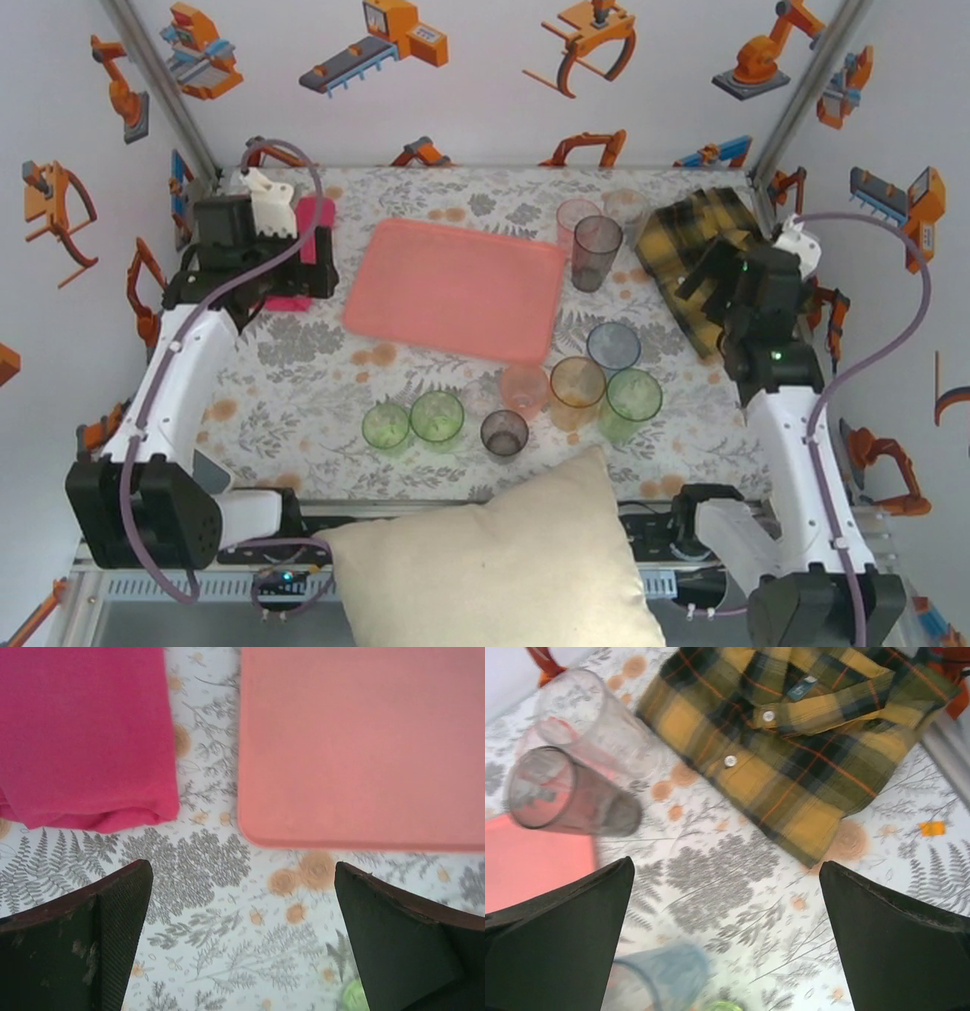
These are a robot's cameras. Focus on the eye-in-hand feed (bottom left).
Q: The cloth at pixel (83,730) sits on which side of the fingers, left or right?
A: left
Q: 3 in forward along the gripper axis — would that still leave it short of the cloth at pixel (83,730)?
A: yes
